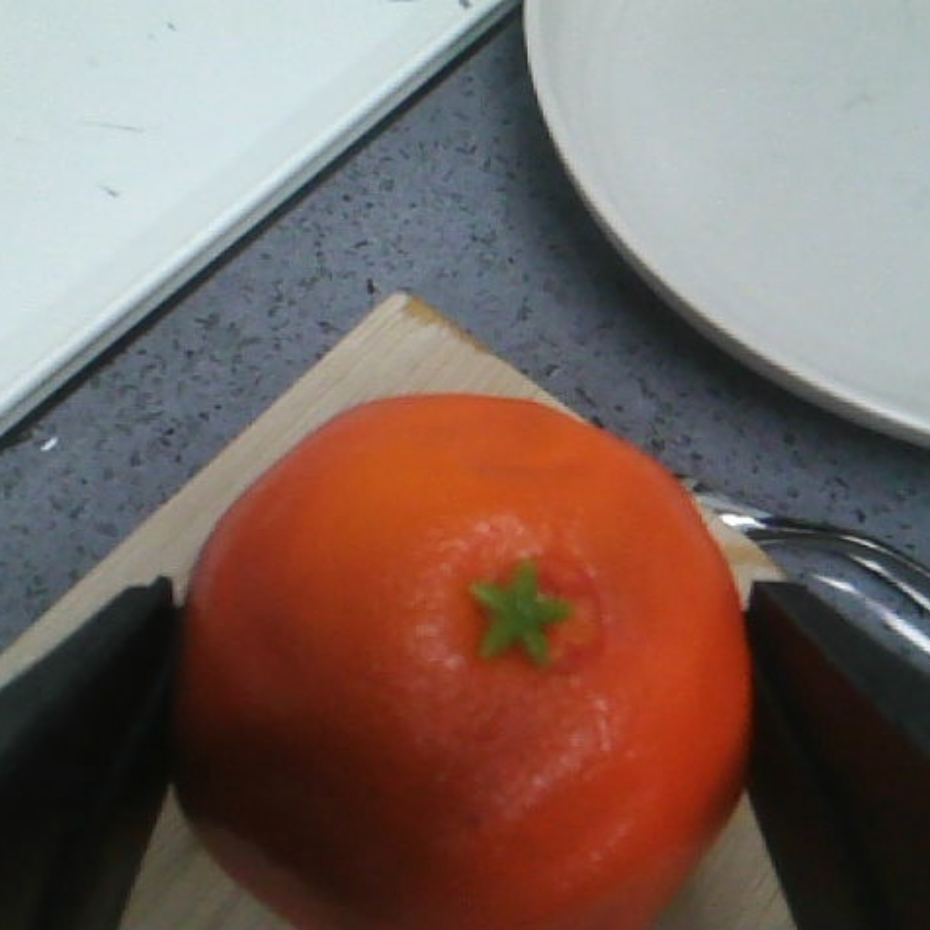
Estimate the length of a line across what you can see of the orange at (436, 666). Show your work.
Real size ≈ 6.0 cm
Endpoints: (182, 666), (749, 666)
Apparent size = 749 − 182 = 567 px
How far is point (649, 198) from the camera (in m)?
0.210
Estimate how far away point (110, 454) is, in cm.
17.9
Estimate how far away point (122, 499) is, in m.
0.175
